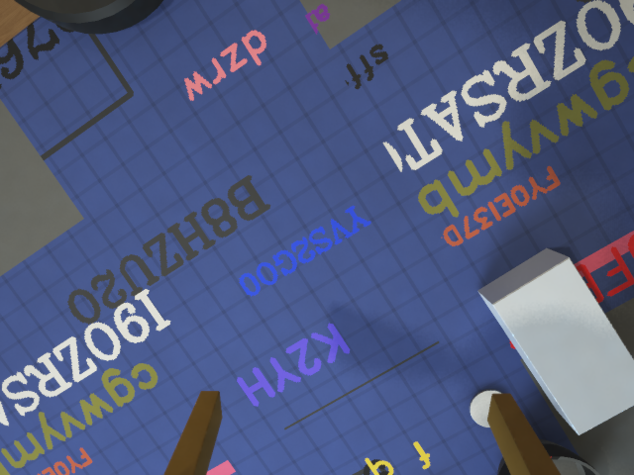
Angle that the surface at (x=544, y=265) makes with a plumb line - 1 deg
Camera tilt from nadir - 9 deg
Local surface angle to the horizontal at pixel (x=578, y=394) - 0 deg
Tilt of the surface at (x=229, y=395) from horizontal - 0 deg
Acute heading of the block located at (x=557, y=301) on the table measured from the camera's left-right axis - 55 deg
